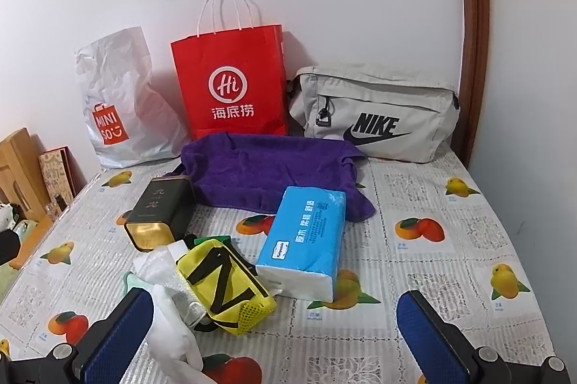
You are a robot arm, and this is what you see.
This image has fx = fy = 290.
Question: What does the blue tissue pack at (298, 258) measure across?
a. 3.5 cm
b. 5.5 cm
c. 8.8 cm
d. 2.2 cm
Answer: c

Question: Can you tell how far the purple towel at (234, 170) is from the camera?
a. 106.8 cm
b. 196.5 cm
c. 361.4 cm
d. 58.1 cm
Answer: d

